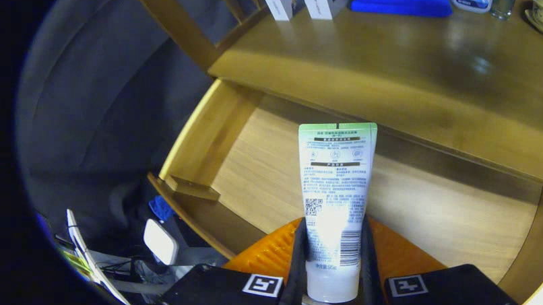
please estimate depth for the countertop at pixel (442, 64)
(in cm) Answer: 14.9
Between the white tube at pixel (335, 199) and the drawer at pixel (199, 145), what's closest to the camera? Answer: white tube
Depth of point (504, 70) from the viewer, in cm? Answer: 11.1
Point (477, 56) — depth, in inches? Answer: 5.1
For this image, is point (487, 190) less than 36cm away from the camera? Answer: Yes.
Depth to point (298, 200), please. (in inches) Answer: 11.8
